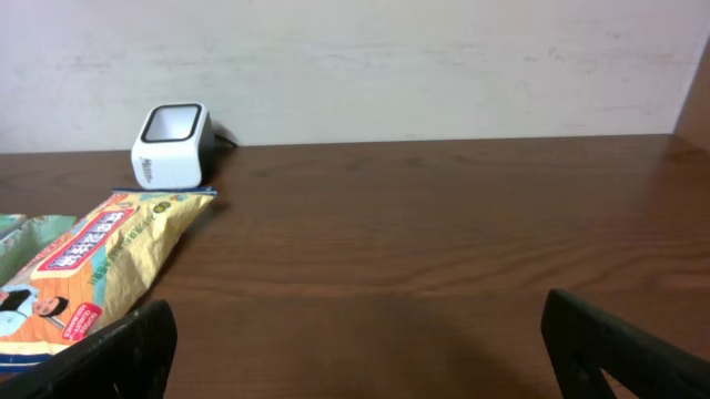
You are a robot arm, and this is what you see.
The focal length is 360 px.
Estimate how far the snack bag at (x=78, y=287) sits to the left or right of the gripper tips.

Left 21.5 cm

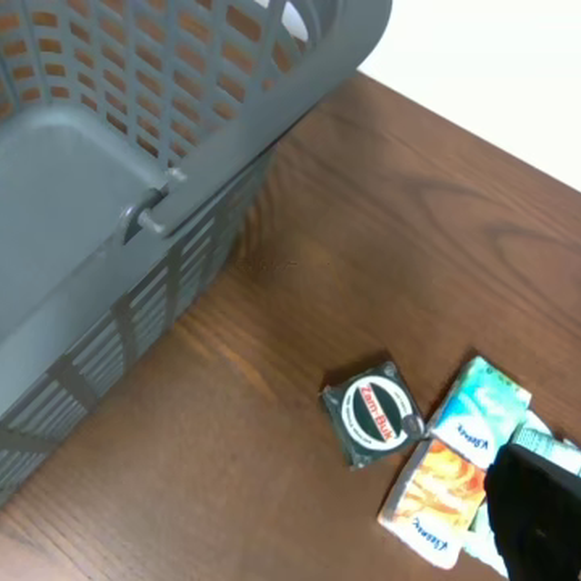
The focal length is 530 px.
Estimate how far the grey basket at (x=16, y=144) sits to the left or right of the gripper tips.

Left 18.8 cm

